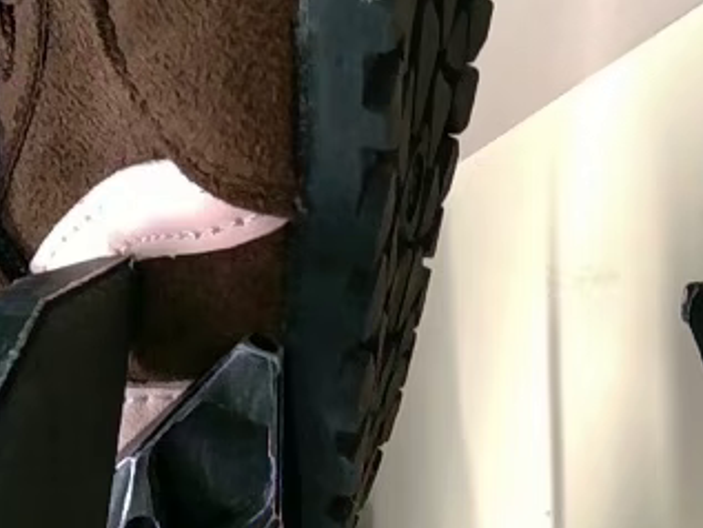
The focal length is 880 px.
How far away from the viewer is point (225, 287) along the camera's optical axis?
10.1 centimetres

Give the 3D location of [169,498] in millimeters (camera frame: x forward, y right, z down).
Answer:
(106, -22, 28)

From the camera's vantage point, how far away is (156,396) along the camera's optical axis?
109mm

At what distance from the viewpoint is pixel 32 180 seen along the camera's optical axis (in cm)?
11.0

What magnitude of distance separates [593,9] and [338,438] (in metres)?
0.235

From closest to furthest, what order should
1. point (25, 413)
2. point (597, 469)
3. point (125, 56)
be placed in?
point (25, 413) < point (125, 56) < point (597, 469)

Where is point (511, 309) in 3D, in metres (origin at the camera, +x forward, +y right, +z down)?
(0.301, 0.055, 0.016)

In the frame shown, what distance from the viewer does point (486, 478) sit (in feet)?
0.970

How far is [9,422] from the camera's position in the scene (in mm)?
64

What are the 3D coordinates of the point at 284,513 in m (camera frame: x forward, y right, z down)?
(0.106, -0.008, 0.030)

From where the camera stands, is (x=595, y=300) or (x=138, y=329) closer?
(x=138, y=329)

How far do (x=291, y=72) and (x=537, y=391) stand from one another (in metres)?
0.216

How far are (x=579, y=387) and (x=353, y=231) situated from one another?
19.1cm

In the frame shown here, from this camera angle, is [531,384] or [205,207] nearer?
[205,207]

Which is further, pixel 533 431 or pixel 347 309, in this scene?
pixel 533 431

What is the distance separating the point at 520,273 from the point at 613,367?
0.056 meters

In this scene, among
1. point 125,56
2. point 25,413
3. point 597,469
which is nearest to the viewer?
point 25,413

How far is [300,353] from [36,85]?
1.78 inches

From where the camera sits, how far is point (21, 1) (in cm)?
10.7

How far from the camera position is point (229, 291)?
10.1 cm

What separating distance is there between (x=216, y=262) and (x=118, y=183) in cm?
1.4

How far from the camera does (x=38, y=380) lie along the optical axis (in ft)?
0.230

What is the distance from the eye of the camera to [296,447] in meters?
0.103
